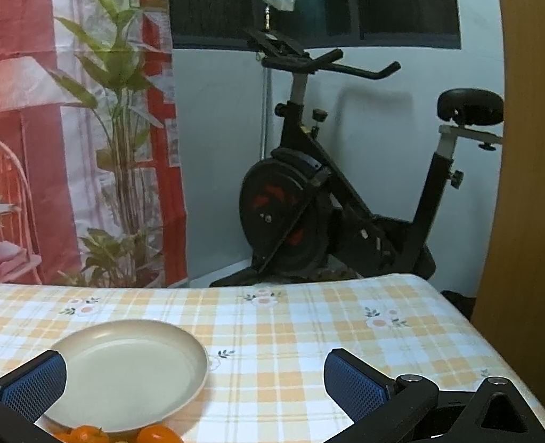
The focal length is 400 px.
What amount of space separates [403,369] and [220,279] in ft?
4.38

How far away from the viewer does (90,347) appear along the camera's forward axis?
0.43m

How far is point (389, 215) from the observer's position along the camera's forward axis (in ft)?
5.01

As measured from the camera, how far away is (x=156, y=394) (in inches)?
14.61

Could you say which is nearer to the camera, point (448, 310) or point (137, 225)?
point (448, 310)

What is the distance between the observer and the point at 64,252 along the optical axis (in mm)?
889

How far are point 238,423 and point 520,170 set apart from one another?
26.91 inches

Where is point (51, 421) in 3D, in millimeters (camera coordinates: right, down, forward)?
(-210, 196, 309)

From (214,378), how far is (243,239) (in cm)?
145.1

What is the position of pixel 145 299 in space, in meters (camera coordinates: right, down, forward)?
(-0.192, 0.119, 0.578)

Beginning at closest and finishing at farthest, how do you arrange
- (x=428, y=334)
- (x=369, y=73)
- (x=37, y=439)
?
(x=37, y=439) → (x=428, y=334) → (x=369, y=73)

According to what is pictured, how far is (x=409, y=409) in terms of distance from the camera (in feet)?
0.25

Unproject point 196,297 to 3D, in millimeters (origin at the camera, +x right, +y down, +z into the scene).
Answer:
(-115, 115, 588)

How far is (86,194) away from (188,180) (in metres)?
0.75

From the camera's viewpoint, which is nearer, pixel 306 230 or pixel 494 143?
pixel 494 143

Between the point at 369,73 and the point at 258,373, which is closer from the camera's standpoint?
the point at 258,373

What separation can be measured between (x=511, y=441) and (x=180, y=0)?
1.88m

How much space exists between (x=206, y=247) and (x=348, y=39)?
112.2 cm

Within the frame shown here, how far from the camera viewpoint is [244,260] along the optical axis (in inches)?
73.53

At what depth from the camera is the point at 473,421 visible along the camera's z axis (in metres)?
0.07

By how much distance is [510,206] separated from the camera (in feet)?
2.29

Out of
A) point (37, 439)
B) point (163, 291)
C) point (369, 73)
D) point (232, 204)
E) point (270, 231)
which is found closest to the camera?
point (37, 439)

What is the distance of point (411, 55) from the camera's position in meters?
1.31
